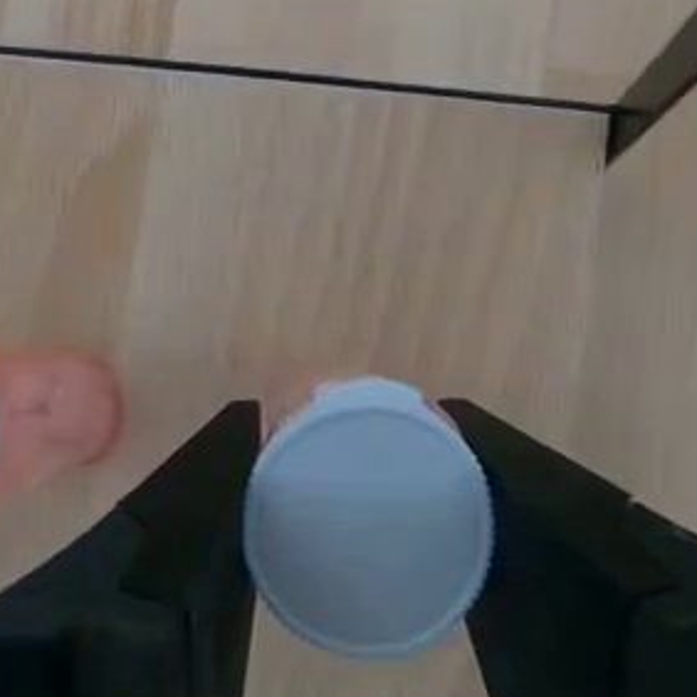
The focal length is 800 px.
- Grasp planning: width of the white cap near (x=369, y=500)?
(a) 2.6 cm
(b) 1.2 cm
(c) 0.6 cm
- (a)
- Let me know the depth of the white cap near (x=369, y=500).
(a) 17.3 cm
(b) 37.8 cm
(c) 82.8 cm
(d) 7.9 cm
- (d)
